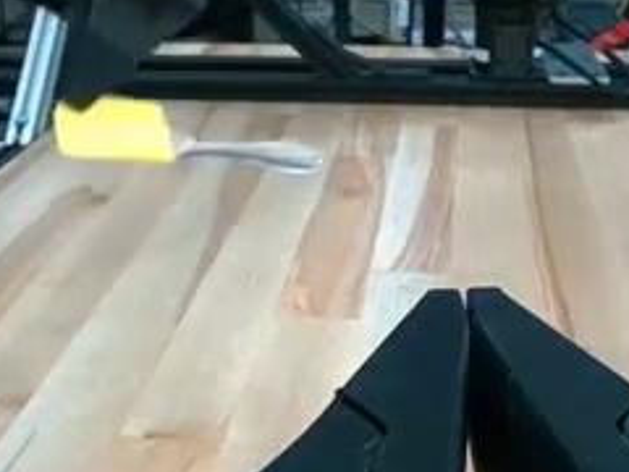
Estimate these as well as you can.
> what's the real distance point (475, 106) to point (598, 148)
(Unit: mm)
The distance is about 126 mm.
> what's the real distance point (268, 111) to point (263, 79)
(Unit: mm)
The distance is about 42 mm.
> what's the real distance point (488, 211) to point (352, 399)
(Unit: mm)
The distance is about 460 mm.
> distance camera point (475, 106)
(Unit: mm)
Somewhere near 698 mm.
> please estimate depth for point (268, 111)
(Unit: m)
About 0.70 m.
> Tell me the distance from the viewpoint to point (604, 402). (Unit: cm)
That's 7 cm.
